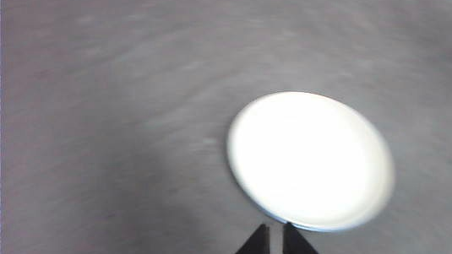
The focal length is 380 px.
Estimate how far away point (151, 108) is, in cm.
53.0
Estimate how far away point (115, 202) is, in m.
0.451
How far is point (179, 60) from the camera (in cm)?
58.4
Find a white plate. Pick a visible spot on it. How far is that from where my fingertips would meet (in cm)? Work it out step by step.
Where the fingertips would meet: at (279, 235), depth: about 12.3 cm
White plate: at (310, 159), depth: about 50.4 cm
Ahead = object depth - fingertip depth = 50.4 - 12.3 = 38.1 cm
Right of the fingertips: about 4.3 cm
Down from the fingertips: about -0.7 cm
Straight-line distance = sqrt(ahead^2 + right^2 + down^2) = sqrt(38.1^2 + 4.3^2 + (-0.7)^2) = 38.3 cm
